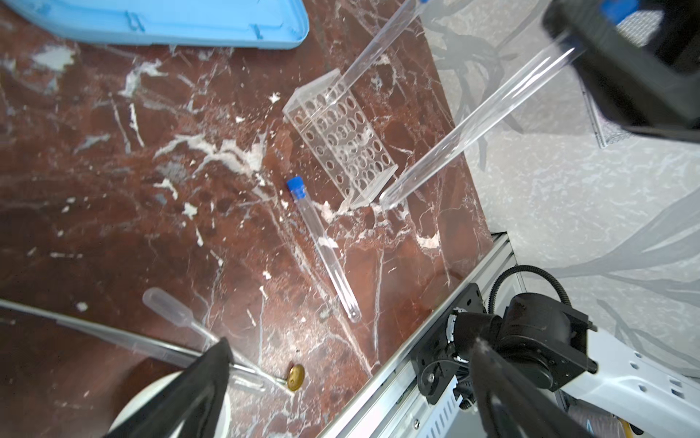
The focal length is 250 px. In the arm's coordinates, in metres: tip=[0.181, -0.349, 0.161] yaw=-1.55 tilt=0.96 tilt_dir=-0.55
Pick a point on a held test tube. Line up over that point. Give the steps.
Held test tube: at (473, 121)
Where the gripper would land: (237, 328)
Offset right in the picture ≈ 0.082 m
Offset up in the picture ≈ 0.120 m
Picture right, in the arm's axes = (cos(yaw), sin(yaw)) = (cos(-1.55), sin(-1.55)) = (0.021, -1.000)
Picture up, in the arm's axes = (-sin(yaw), cos(yaw)) = (1.000, 0.021)
Move = offset right × picture right + offset up × picture up = 0.082 × (0.021, -1.000) + 0.120 × (1.000, 0.021) = (0.122, -0.079) m
New position = tip + move = (0.181, -0.349) + (0.122, -0.079) = (0.303, -0.428) m
Length of the move = √(0.122² + (-0.079)²) = 0.145 m
Lined up before the move (within 0.02 m)? 0.145 ≥ 0.02, so no
